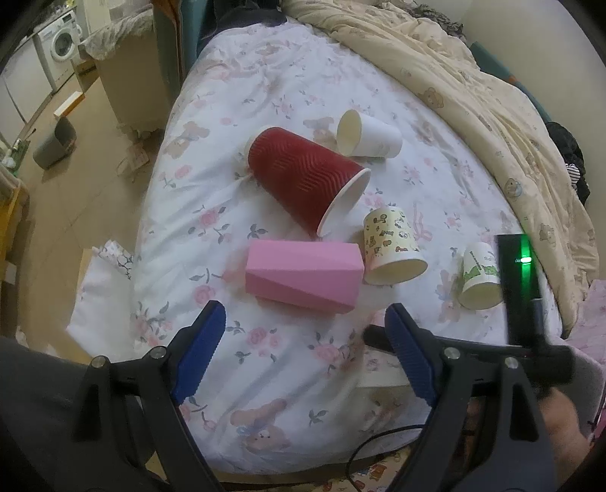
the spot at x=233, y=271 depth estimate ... 213 millimeters
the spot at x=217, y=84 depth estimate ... 301 millimeters
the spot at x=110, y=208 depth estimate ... 670 millimeters
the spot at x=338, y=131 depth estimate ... 317 millimeters
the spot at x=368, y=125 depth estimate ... 266 millimeters
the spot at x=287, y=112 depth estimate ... 322 millimeters
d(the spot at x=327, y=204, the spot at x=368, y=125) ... 149 millimeters
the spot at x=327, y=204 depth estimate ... 200 millimeters
